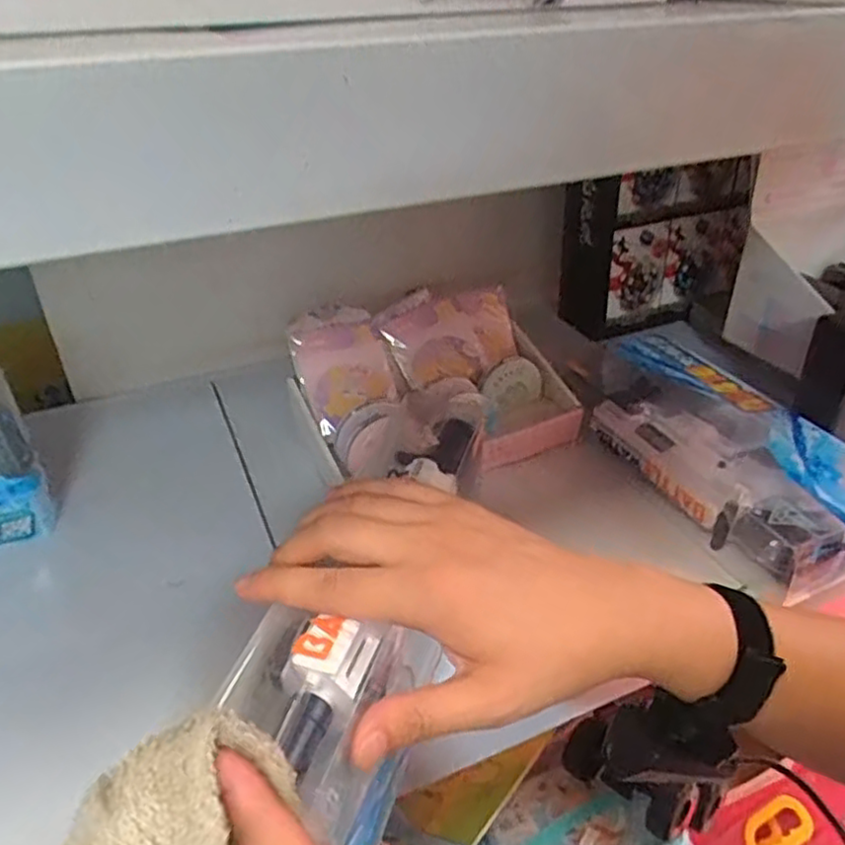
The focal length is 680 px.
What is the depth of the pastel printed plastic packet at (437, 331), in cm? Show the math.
Opposite edges: (382, 337), (514, 337)
True size ~ 13.1 cm
Apparent size = 514 - 382 = 132 px
Depth = focal length * true size / apparent size = 680 * 13.1 / 132 = 67.5 cm
